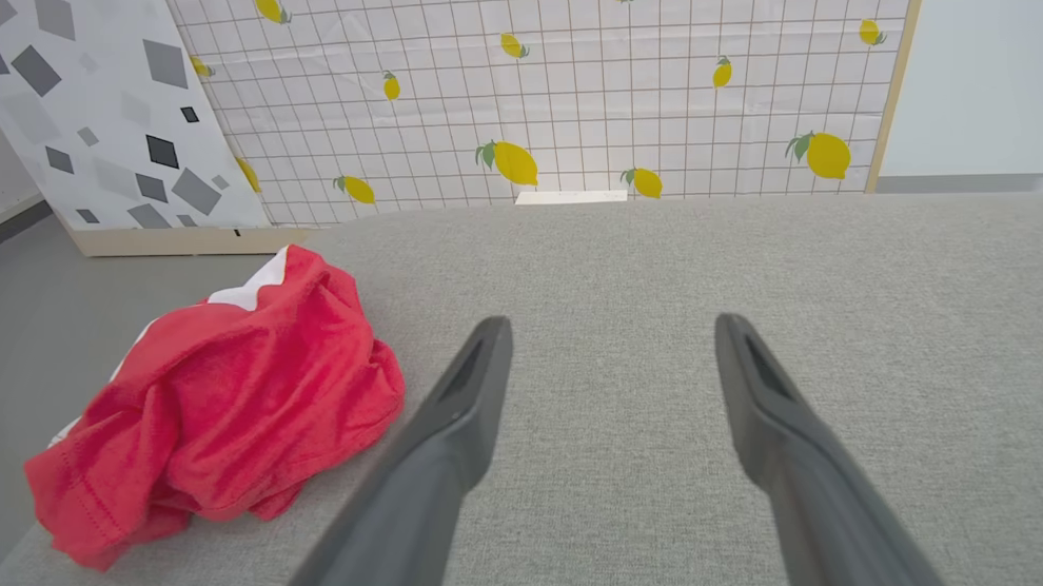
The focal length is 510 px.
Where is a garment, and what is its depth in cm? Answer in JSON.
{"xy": [221, 410], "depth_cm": 22.8}
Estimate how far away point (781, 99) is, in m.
0.878
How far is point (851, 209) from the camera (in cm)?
45.2
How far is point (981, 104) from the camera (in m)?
0.969
